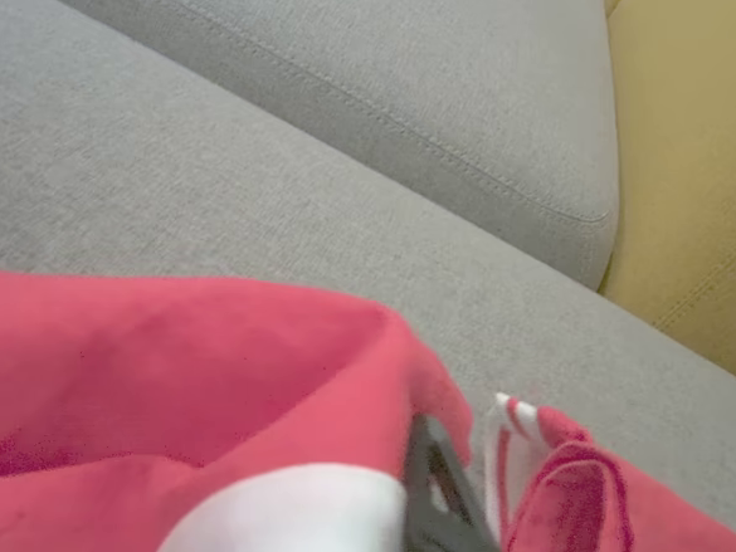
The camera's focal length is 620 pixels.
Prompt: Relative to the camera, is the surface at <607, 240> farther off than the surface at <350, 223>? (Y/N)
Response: Y.

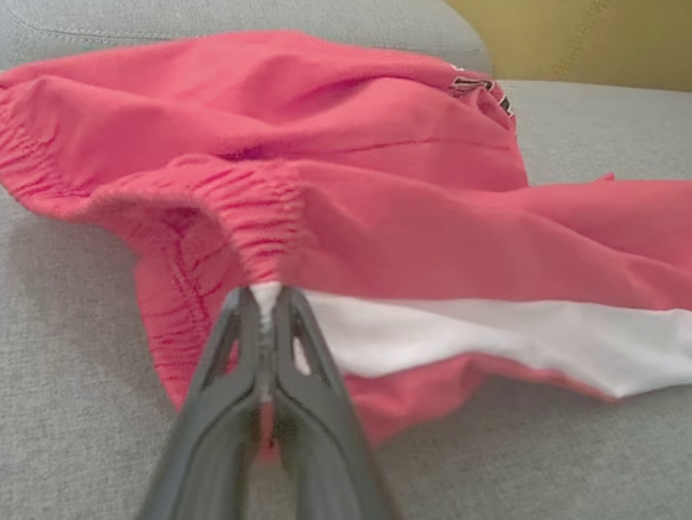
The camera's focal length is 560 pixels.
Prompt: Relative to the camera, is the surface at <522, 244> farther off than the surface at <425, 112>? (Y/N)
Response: N.

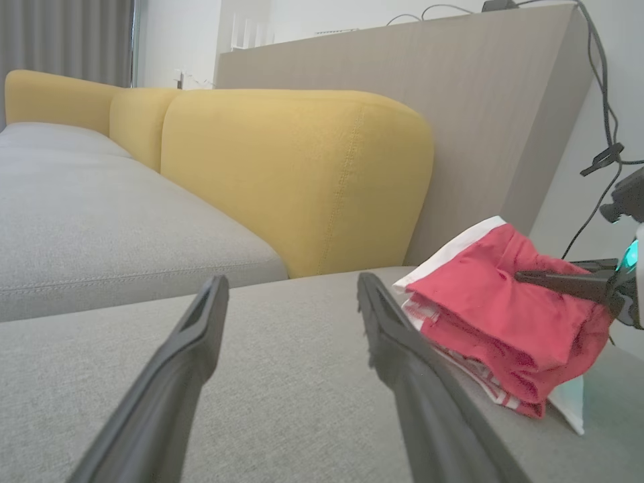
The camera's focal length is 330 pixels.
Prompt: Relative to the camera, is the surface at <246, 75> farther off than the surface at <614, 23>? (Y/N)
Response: Y.

